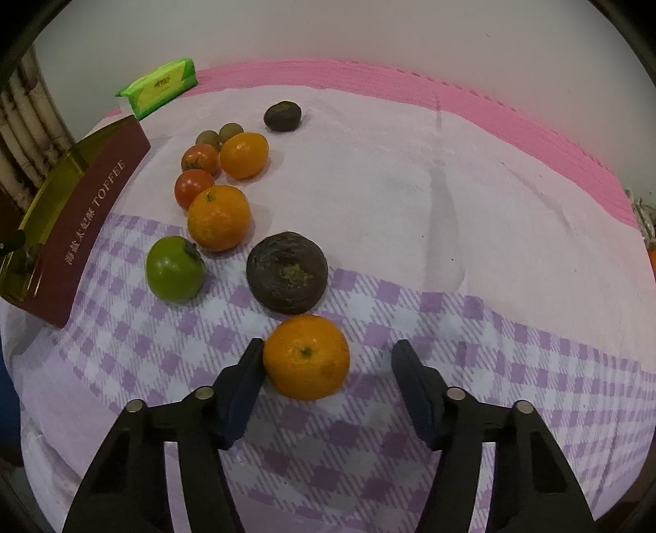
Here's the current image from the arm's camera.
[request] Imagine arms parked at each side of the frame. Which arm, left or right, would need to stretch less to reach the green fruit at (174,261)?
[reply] Left.
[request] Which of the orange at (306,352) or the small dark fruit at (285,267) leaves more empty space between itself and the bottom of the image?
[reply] The small dark fruit.
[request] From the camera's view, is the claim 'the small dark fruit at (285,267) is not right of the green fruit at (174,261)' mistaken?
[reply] Yes.
